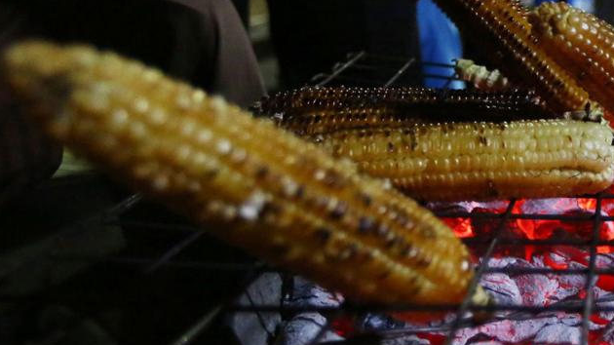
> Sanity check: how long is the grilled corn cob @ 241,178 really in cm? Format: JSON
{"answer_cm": 18.0}
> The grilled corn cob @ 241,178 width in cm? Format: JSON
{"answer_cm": 4.3}
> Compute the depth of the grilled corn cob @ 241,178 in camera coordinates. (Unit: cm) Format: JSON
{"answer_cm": 30.9}
